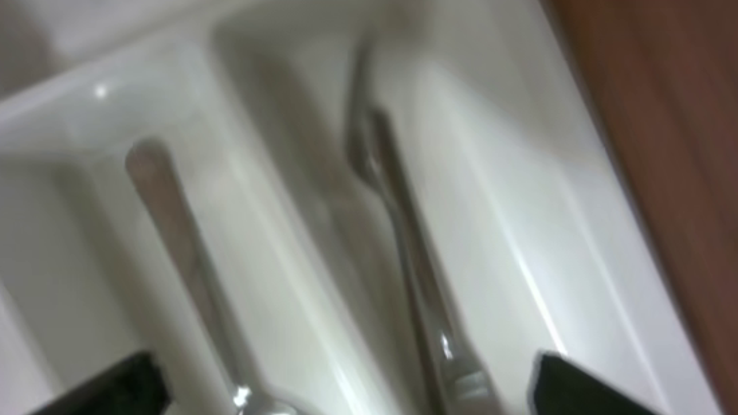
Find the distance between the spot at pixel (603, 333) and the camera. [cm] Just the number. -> 19
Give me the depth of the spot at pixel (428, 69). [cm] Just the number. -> 21
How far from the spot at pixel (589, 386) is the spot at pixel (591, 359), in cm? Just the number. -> 15
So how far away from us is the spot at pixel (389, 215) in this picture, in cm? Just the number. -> 21
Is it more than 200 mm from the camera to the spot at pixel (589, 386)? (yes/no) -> No.
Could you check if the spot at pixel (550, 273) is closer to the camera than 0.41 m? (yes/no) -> Yes.
